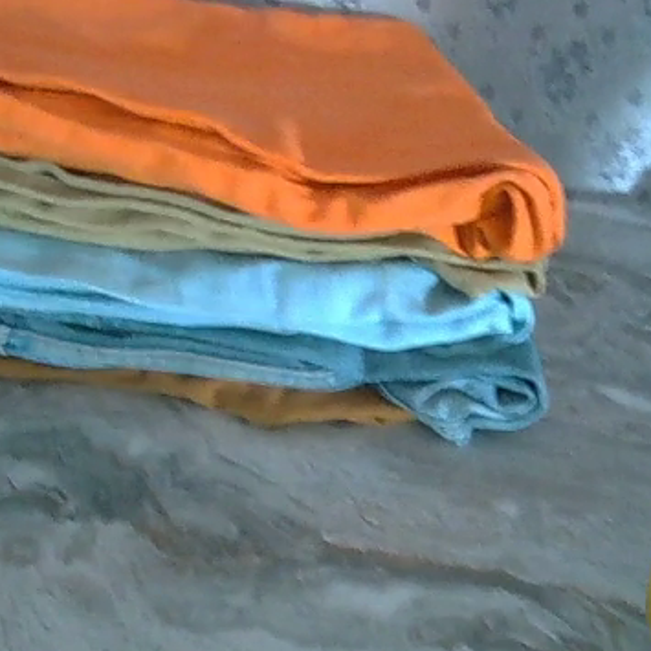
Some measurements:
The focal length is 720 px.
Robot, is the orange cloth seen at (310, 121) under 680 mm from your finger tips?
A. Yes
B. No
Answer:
A
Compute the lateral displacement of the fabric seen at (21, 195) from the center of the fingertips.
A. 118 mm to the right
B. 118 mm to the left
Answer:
B
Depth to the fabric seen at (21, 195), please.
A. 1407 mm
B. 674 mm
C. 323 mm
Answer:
C
